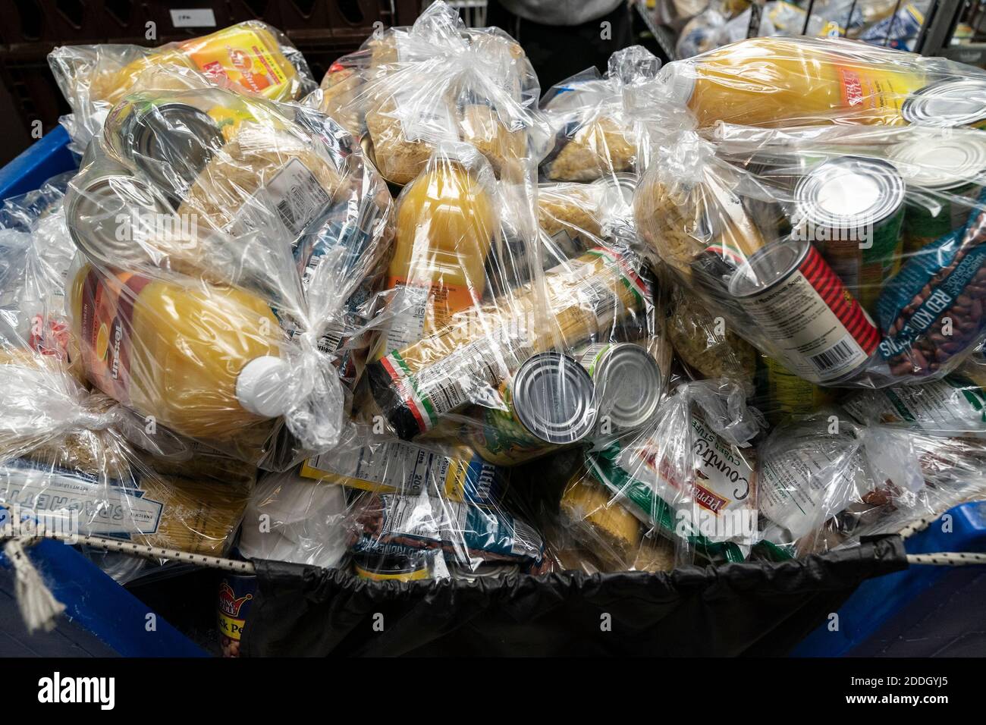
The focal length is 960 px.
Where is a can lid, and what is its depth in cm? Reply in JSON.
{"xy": [850, 191], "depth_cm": 65.9}
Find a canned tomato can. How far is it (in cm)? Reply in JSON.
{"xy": [853, 221], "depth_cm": 64.3}
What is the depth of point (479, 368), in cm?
69.8
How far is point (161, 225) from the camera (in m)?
0.672
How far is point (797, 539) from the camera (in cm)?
71.3
